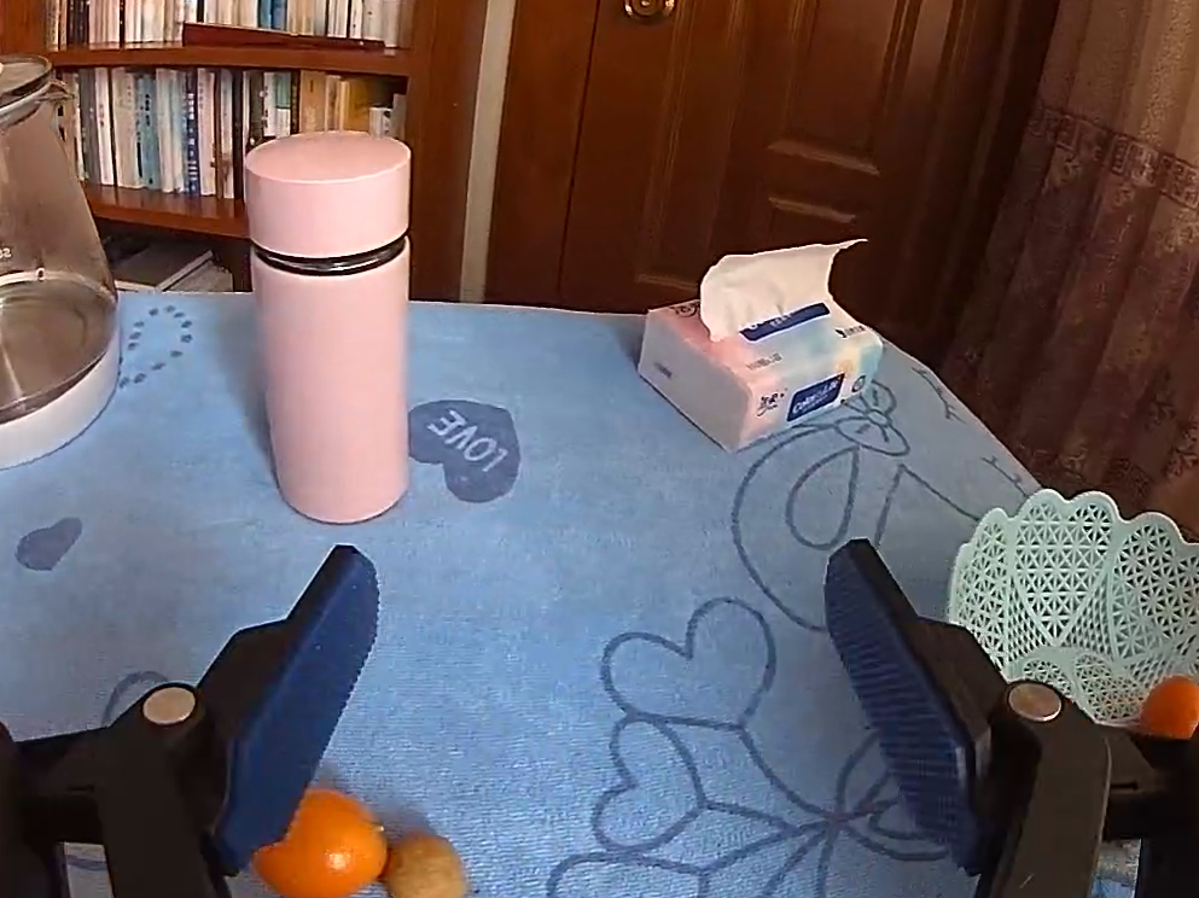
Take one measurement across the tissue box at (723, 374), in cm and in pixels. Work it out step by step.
Real span ≈ 14.7 cm
Edge pixels: (640, 374), (869, 376)
Span in the image = √((869 - 640)² + (376 - 374)²) = 229 px
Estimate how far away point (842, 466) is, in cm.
40.6
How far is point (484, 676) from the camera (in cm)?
26.0
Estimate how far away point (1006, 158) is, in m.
1.060
